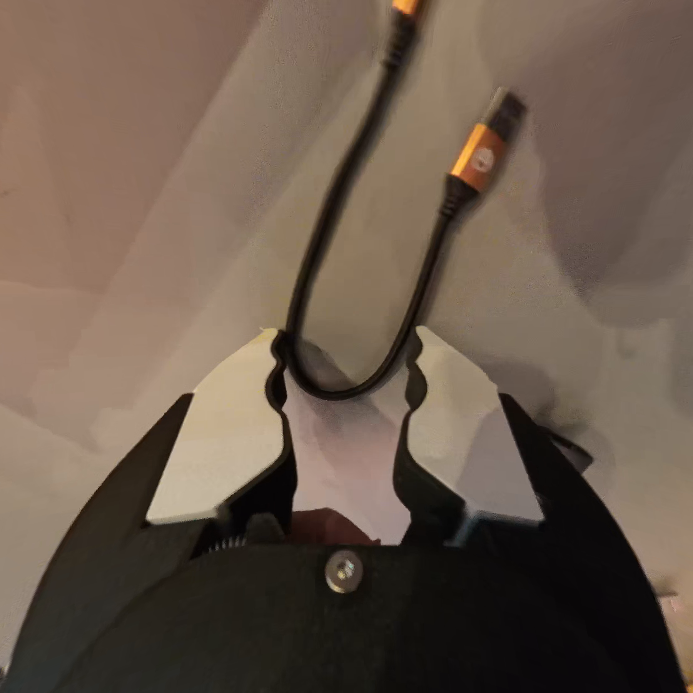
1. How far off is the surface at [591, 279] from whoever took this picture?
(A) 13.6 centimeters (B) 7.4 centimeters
A
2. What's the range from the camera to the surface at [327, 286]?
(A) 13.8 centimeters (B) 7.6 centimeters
A
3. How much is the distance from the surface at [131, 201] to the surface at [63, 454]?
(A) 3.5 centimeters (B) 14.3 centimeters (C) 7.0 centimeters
B
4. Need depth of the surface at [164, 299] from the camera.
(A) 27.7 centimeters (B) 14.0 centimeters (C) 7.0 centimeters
B
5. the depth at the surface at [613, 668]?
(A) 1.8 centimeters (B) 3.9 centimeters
B
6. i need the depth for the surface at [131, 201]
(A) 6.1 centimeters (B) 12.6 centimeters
B
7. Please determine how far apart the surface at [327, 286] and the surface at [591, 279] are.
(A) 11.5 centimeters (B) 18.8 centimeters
A
